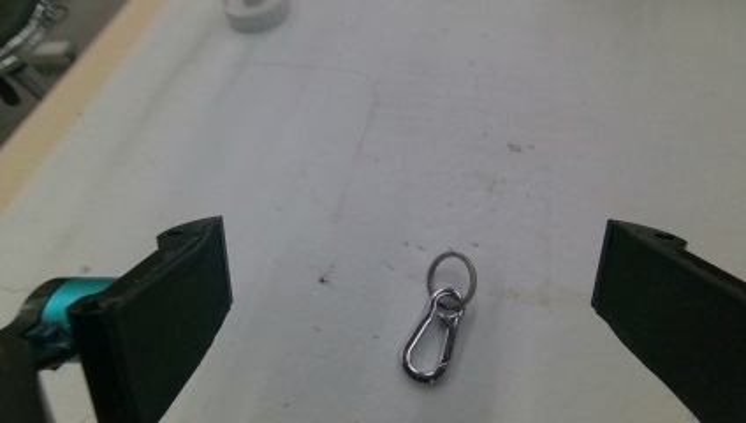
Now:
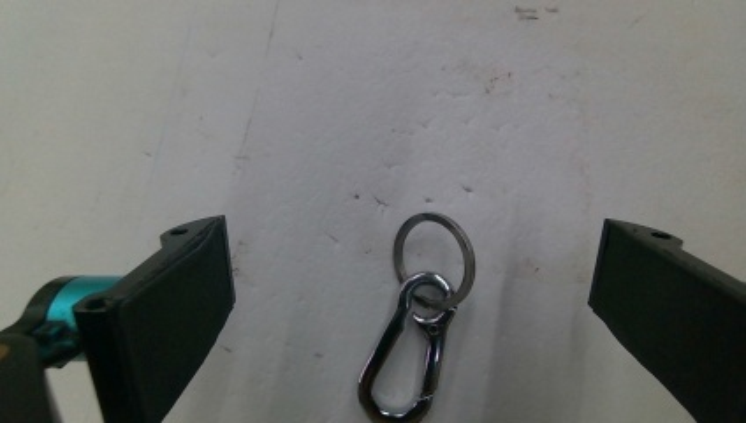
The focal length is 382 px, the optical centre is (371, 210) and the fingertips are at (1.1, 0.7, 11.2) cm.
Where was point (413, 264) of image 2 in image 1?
[439, 285]
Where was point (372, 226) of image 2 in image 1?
[414, 262]
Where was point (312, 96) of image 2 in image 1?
[382, 184]
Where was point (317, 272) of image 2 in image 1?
[379, 286]
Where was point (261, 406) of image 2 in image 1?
[336, 366]
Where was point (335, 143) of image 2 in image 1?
[394, 212]
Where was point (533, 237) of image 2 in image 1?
[515, 275]
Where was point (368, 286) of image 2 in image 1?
[410, 297]
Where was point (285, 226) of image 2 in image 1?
[360, 258]
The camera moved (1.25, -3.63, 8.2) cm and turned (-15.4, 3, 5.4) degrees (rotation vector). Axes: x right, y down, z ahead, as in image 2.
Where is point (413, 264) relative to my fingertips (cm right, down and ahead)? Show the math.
Match in image 1: (439, 285)
Lens distortion: small
Corrected for the turn = (439, 285) rotated by (15.4, -3, -5.4) degrees = (419, 176)
Parallax in y = 176 - 264 = -88 px
Pixels from centre = 176 - 210 = -34 px
Depth = (focal length × move down - pixels from centre × move ahead) / parallax = (382 × (-3.63) - (-34) × 8.2) / (-88) = (-1386.66 - (-278.8)) / (-88) = -1107.86 / (-88) = 12.6 cm
Right of the camera = (x - centre x) × depth / focal length = (413 - 371) × 12.6 / 382 = 1.4 cm
Down from the camera = (y - centre y) × depth / focal length = (264 - 210) × 12.6 / 382 = 1.8 cm
From the fingertips = (right, down, depth) - fingertips = (1.4, 1.8, 12.6) - (1.1, 0.7, 11.2) = (0.3, 1.1, 1.4) cm
Would the fingertips close on that exact spot? maybe
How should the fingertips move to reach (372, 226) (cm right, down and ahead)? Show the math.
Match in image 1: (414, 262)
Lens distortion: small
Corrected for the turn = (414, 262) rotated by (15.4, -3, -5.4) degrees = (394, 155)
Parallax in y = 155 - 226 = -71 px
Pixels from centre = 155 - 210 = -55 px
Depth = (focal length × move down - pixels from centre × move ahead) / parallax = (382 × (-3.63) - (-55) × 8.2) / (-71) = (-1386.66 - (-451)) / (-71) = -935.66 / (-71) = 13.2 cm
Right of the camera = (x - centre x) × depth / focal length = (372 - 371) × 13.2 / 382 = 0.0 cm
Down from the camera = (y - centre y) × depth / focal length = (226 - 210) × 13.2 / 382 = 0.6 cm
From the fingertips = (right, down, depth) - fingertips = (0.0, 0.6, 13.2) - (1.1, 0.7, 11.2) = (-1.1, -0.1, 2.0) cm
Would the fingertips close on that exact spot? no
